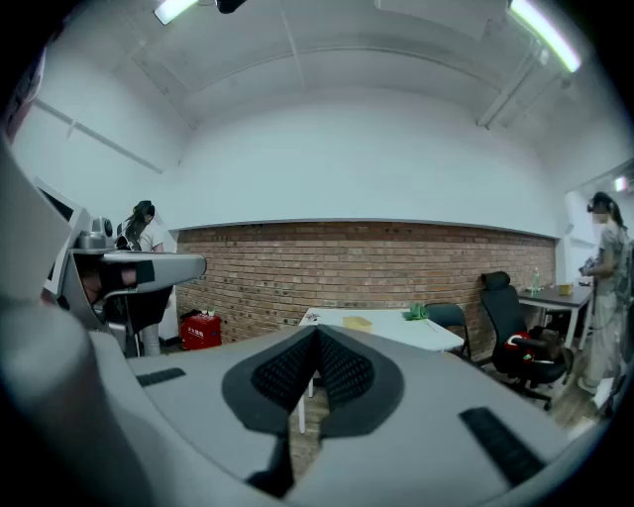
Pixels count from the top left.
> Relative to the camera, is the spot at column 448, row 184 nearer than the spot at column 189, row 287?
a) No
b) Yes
b)
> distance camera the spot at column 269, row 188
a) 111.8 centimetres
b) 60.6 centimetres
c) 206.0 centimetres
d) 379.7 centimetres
a)
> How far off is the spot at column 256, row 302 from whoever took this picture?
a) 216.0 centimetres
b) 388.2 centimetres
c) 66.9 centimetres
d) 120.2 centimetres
d)
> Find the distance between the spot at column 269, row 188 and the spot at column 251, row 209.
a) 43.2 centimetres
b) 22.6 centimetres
b)
